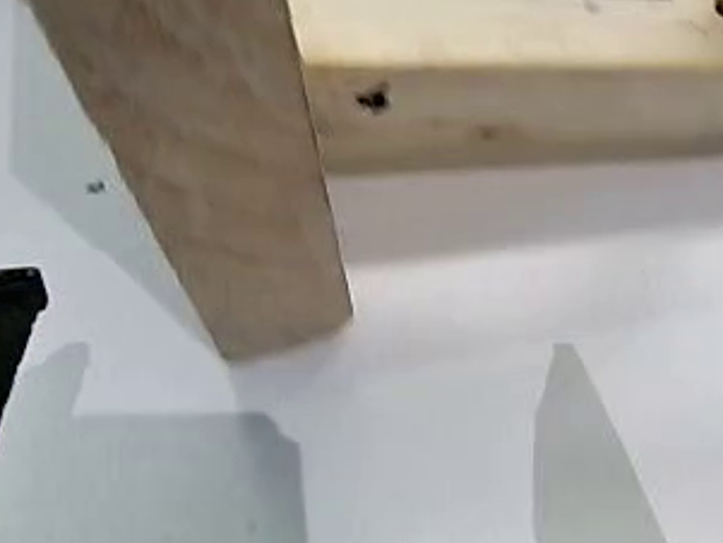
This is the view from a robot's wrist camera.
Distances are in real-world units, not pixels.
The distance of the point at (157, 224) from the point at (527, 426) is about 2.9 inches.
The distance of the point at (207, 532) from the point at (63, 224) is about 2.9 inches.
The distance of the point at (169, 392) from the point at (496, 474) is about 2.4 inches.
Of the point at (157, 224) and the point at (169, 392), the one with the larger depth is the point at (169, 392).
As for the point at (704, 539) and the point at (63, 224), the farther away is the point at (63, 224).
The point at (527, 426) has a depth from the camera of 5.2 inches.
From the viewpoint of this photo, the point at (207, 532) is 4.9 inches away.
